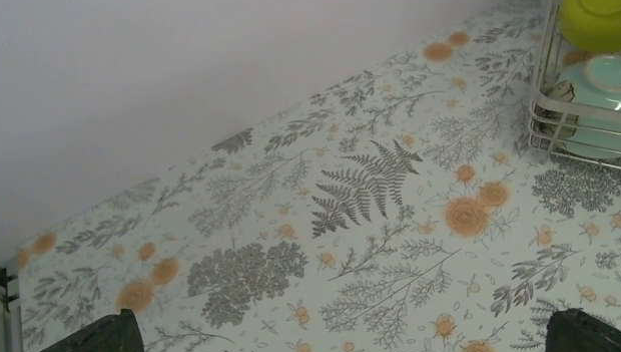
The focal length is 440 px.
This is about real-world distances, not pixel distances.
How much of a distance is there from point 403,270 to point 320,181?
0.481ft

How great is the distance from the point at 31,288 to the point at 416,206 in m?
0.45

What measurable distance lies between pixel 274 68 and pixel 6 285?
16.78 inches

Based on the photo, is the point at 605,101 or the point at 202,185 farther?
the point at 202,185

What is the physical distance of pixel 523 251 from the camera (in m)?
0.41

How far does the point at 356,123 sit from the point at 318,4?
0.15 m

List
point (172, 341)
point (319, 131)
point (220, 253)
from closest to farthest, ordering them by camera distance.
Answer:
point (172, 341) → point (220, 253) → point (319, 131)

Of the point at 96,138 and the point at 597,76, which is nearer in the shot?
the point at 597,76

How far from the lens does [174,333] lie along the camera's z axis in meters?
0.44

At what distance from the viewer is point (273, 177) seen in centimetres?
53.1

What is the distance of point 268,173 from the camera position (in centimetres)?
53.5

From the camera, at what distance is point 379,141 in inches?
20.87

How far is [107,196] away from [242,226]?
19.3cm

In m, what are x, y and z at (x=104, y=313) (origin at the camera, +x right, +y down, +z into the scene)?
(-0.219, 0.146, 0.469)

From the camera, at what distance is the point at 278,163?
21.33 inches

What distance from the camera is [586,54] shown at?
546 mm

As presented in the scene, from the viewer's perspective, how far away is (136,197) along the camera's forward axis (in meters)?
0.56

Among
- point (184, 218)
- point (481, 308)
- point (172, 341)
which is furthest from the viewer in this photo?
point (184, 218)

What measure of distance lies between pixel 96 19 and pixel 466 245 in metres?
0.42

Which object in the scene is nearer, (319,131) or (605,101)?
(605,101)

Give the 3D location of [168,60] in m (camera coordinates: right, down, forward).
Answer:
(-0.151, -0.123, 0.472)

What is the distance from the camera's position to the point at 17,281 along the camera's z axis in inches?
20.94

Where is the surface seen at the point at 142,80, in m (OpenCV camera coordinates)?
(-0.180, -0.102, 0.474)
